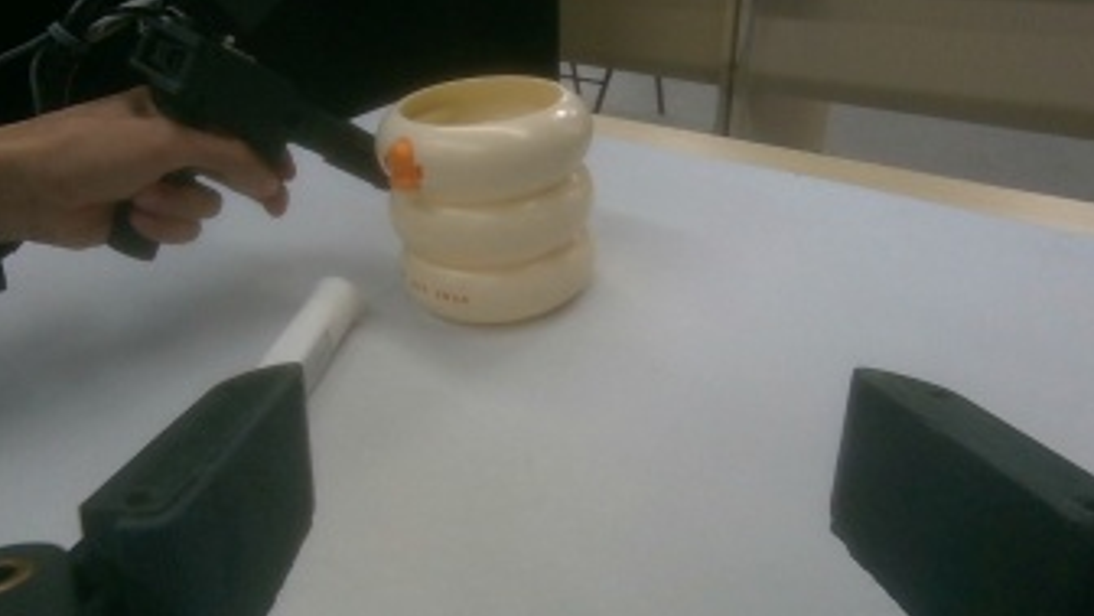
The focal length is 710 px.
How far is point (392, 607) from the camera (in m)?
0.226
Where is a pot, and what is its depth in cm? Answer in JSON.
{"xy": [493, 203], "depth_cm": 31.0}
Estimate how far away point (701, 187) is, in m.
0.467
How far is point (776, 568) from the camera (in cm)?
22.5
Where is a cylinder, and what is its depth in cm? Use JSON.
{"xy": [314, 330], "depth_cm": 32.8}
